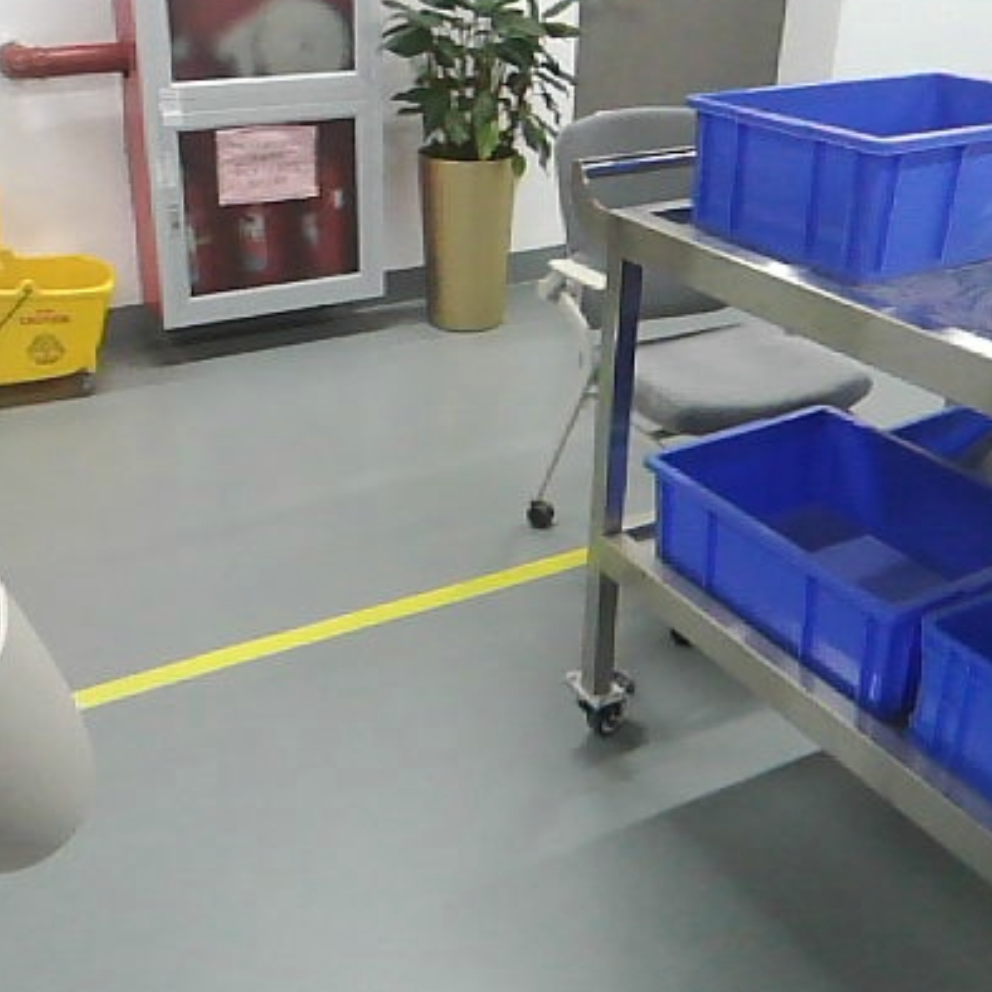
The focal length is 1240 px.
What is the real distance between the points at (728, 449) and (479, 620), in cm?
68.4
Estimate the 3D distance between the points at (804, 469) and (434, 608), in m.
0.807
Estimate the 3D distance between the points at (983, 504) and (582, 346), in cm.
88.1
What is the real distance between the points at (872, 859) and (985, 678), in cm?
59.6
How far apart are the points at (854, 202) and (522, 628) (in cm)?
118.8
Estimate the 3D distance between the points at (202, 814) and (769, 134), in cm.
128.5
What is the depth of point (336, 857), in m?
1.821
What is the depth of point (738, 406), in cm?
221.1
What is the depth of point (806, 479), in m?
1.962
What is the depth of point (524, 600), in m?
2.496
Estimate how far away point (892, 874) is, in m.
1.787
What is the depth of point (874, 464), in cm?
187.1
